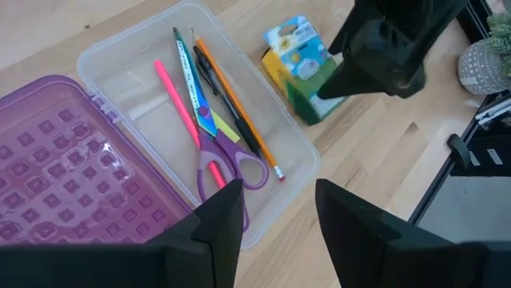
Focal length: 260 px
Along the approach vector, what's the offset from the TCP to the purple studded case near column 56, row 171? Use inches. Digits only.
3.8

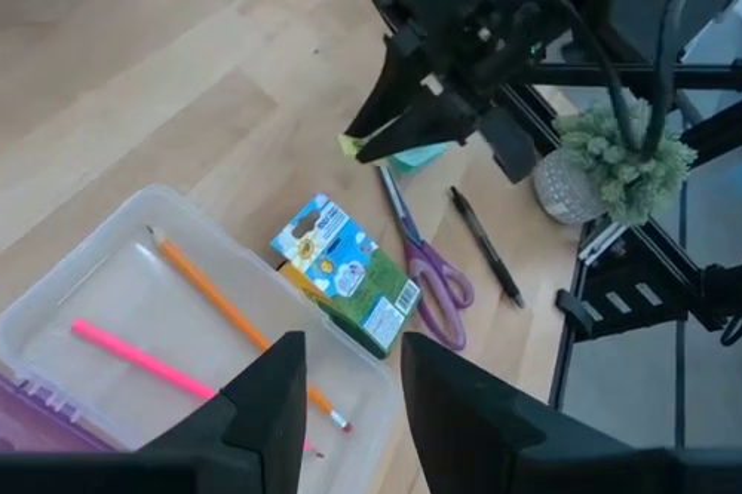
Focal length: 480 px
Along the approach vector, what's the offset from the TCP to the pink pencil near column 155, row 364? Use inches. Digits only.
5.8

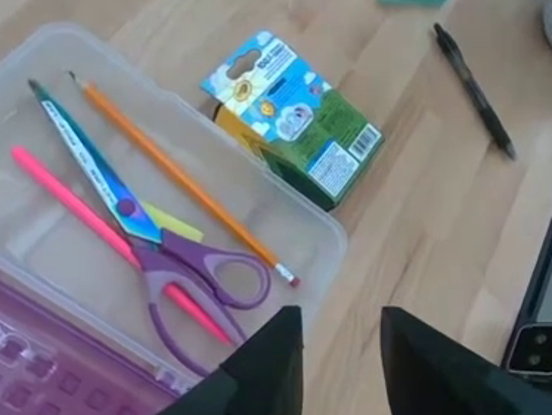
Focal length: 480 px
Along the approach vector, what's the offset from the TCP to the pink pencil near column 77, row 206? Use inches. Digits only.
6.4

